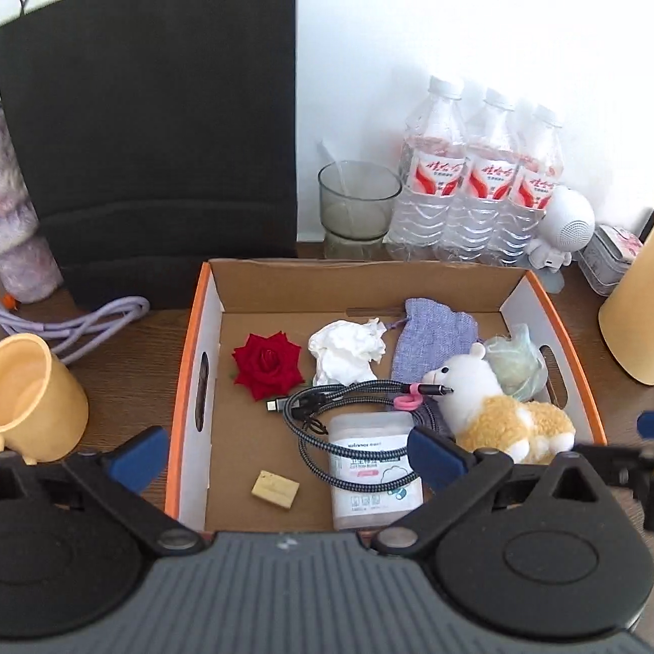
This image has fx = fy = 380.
The distance separating the black bag at (150,151) and the yellow cup at (24,397) is roughly 10.0 inches.
A grasp on the small tan block requires a jaw opening of about 1.3 inches.
The yellow cup lies at roughly 11.5 inches from the camera.
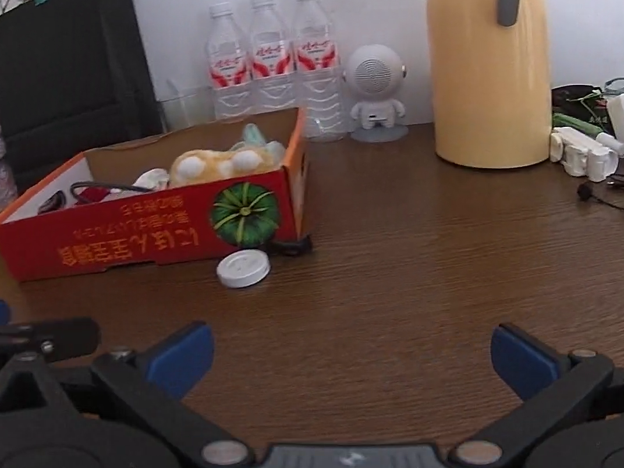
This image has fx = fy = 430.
The distance separating the red cardboard box at (118,243) and the white robot-shaped speaker at (375,91) is roughly 14.9 inches.
A grasp on the round white lid requires a jaw opening of about 1.6 inches.
The red cardboard box lies at roughly 13.4 inches from the camera.
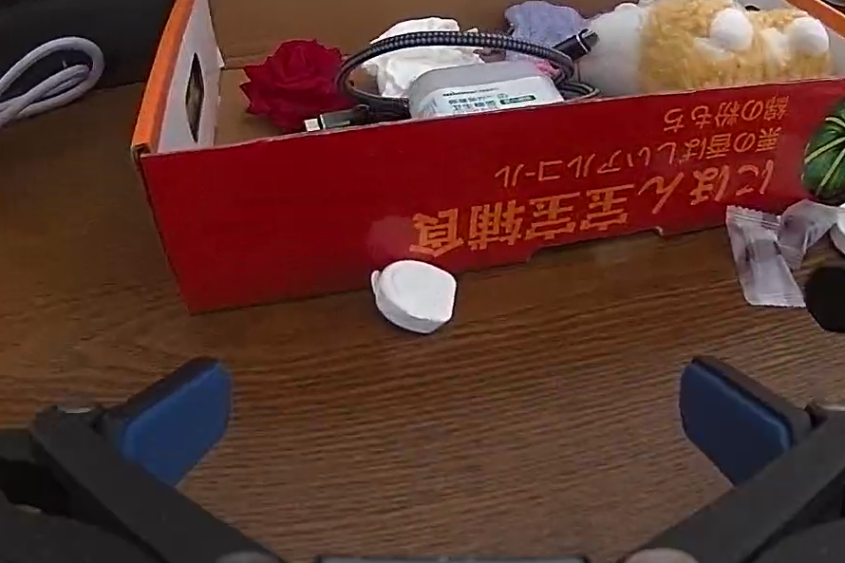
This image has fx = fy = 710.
A grasp on the white cap requires a jaw opening of about 1.1 inches.
The white cap lies at roughly 9.5 inches from the camera.
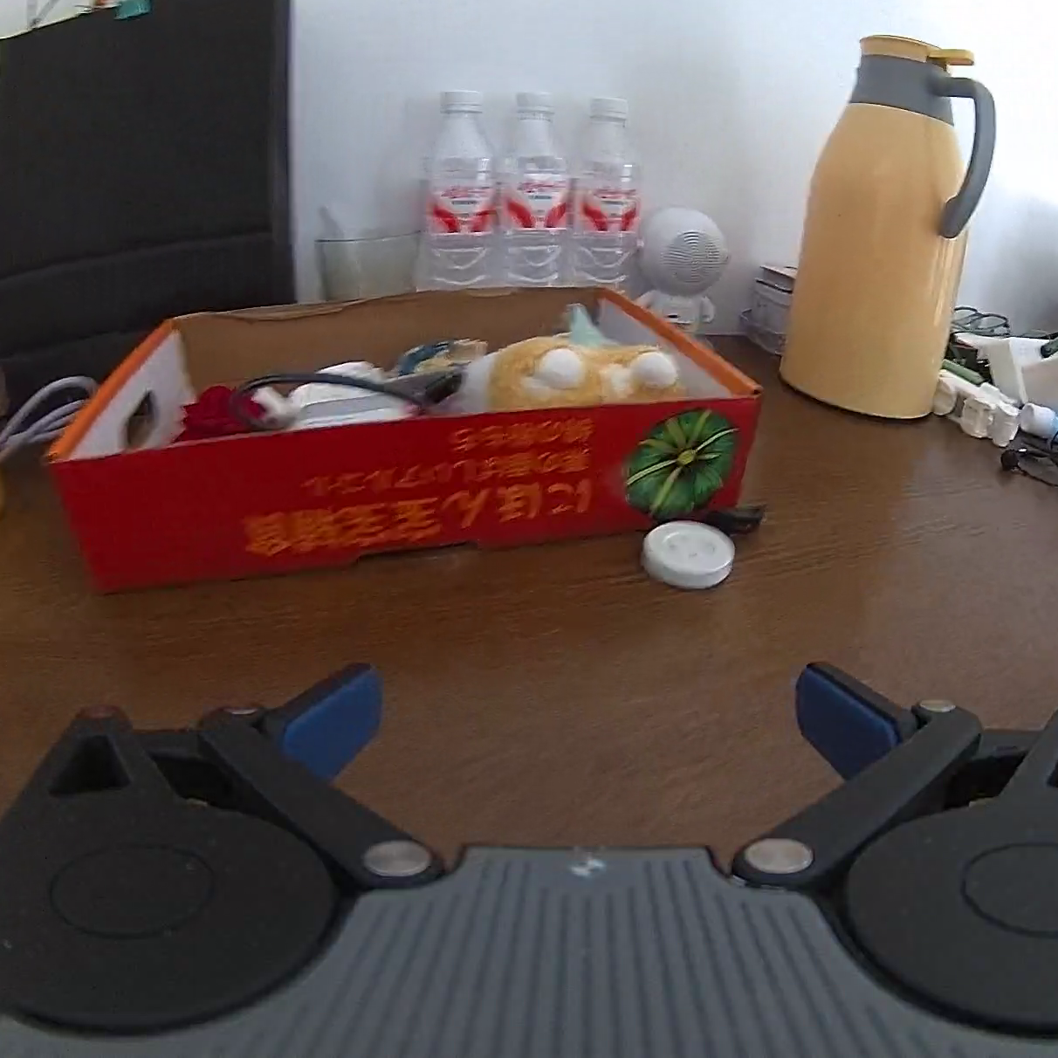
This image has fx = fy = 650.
The red cardboard box lies at roughly 10.3 inches from the camera.
